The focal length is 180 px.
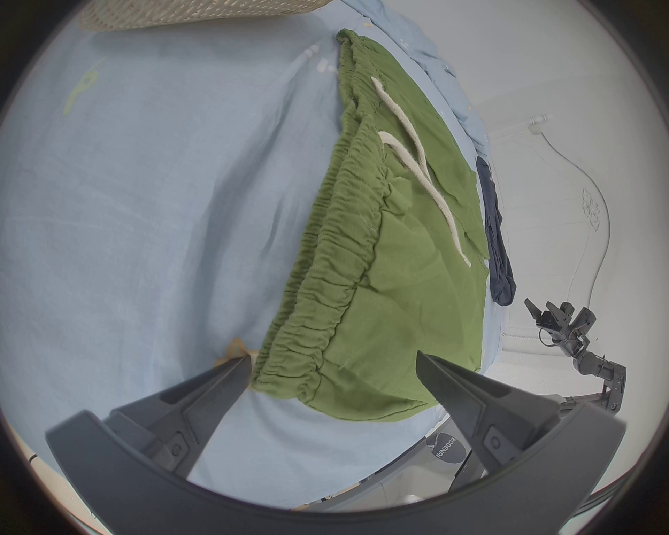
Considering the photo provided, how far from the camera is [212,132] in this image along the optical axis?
6.5 centimetres

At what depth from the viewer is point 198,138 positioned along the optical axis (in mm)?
61

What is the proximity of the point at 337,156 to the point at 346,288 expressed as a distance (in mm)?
69

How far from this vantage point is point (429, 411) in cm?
18.6

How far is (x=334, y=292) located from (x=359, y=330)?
1.06 inches

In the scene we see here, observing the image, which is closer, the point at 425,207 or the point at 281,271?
the point at 281,271

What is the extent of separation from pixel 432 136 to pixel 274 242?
184 millimetres

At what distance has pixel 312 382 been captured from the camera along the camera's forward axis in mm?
83

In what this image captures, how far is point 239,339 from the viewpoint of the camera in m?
0.073

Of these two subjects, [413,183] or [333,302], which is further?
[413,183]

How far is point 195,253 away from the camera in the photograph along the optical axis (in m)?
0.063

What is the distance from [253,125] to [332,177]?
5.4 cm

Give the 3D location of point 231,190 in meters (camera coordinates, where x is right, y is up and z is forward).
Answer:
(-0.048, 0.036, 0.073)

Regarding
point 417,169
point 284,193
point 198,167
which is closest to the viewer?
point 198,167

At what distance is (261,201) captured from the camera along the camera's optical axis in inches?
3.23

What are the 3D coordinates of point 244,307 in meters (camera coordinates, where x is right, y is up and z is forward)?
(-0.041, -0.018, 0.075)

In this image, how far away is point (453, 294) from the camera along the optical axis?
131 mm

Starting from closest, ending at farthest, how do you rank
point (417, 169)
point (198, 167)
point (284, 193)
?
1. point (198, 167)
2. point (284, 193)
3. point (417, 169)

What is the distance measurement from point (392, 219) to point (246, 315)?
0.283 feet

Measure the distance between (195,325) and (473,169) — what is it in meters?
0.705

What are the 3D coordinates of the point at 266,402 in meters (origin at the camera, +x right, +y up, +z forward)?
(-0.035, -0.070, 0.076)

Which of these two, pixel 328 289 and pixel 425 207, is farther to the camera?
pixel 425 207

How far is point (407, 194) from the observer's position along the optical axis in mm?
115
